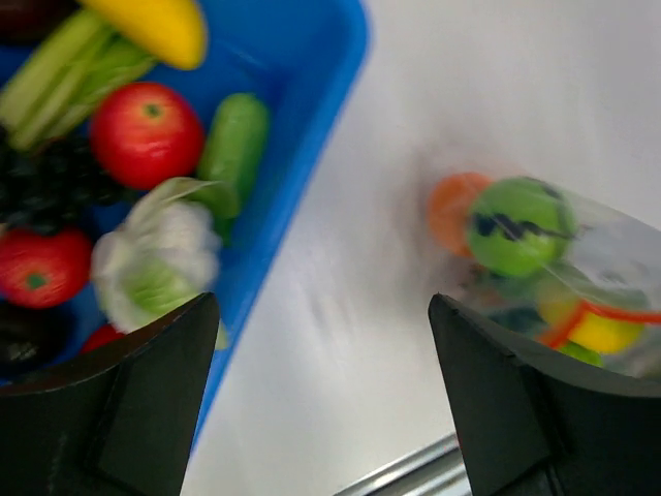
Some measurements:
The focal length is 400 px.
the cauliflower at (156, 264) z-depth: 264 mm.
the green cucumber at (232, 150) vs the spot at (530, 463) nearer: The spot at (530, 463).
farther one between the spot at (495, 283) and the spot at (344, 163): The spot at (344, 163).
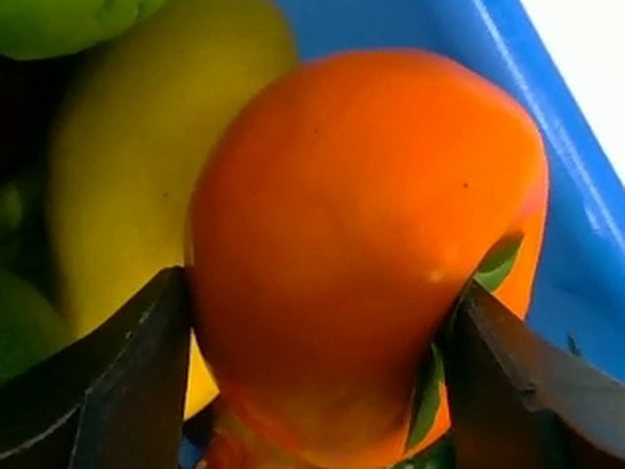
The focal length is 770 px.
the blue bin at (489, 50) z-depth: 155 mm.
the spot at (165, 238) vs the orange toy fruit at (360, 228) nearer: The orange toy fruit at (360, 228).
farther one between the spot at (121, 95) and the spot at (281, 466): The spot at (281, 466).
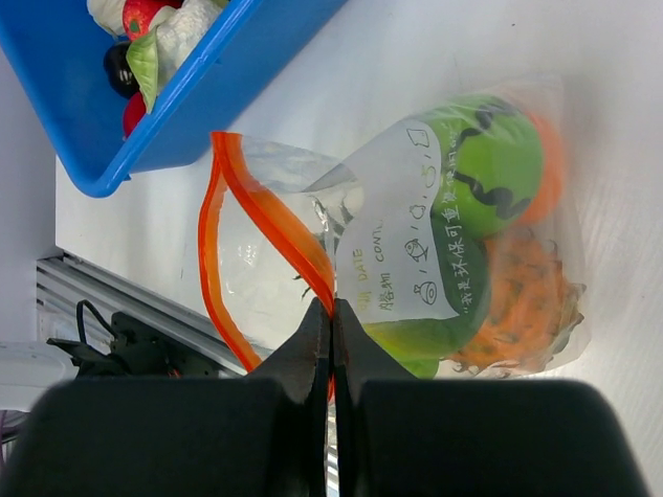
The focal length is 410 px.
the spot at (601, 168) z-depth: 295 mm.
the spot at (197, 185) vs the spot at (382, 441) nearer: The spot at (382, 441).
farther one between the spot at (564, 105) and the spot at (237, 365): The spot at (237, 365).
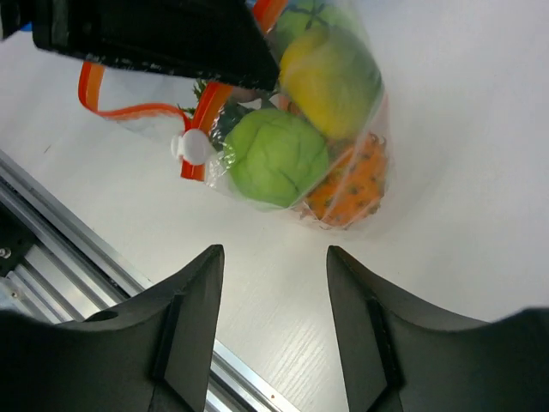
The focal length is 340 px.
the white slider at (190, 146) z-depth: 145 mm.
the spot at (269, 122) vs the zipper at (206, 111) nearer: The zipper at (206, 111).
farther one between the spot at (221, 82) and the spot at (329, 396): The spot at (329, 396).
